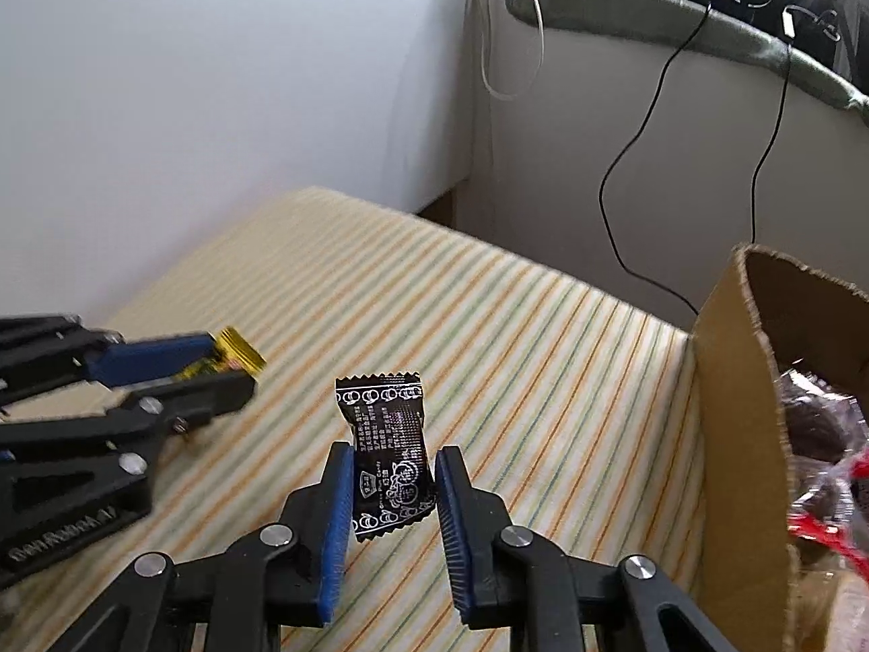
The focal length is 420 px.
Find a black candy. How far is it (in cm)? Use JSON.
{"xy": [384, 412], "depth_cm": 12.7}
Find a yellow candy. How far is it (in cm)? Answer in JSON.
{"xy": [244, 347], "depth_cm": 16.4}
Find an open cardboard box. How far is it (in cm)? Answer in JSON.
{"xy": [737, 412], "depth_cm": 11.9}
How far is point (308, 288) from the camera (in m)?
0.231
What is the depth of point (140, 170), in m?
0.223
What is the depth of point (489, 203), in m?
0.582
